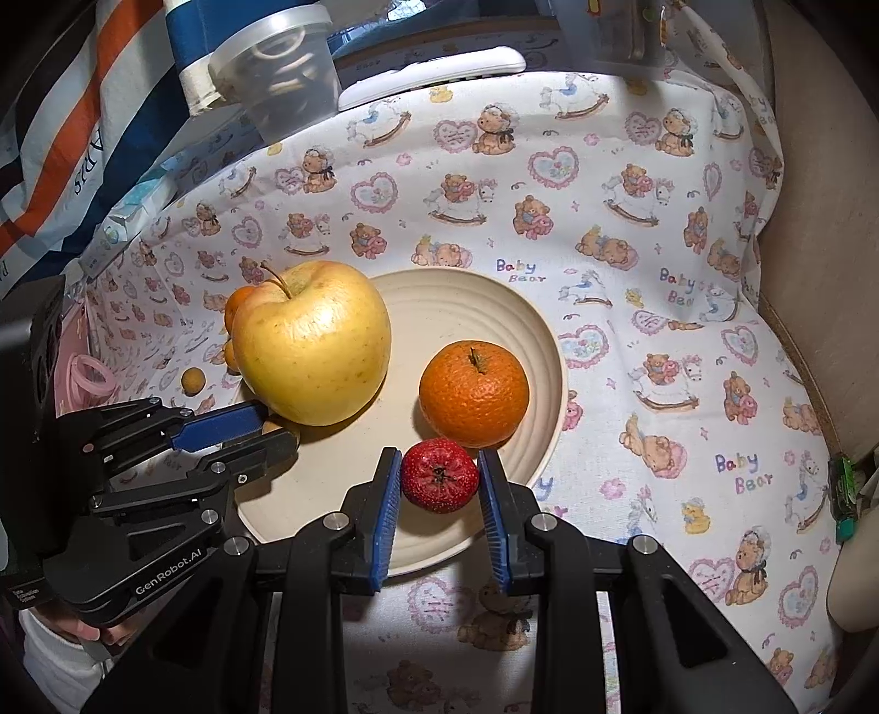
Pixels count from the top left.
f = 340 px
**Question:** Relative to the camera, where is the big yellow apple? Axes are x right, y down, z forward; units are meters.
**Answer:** -0.055, -0.013, 0.139

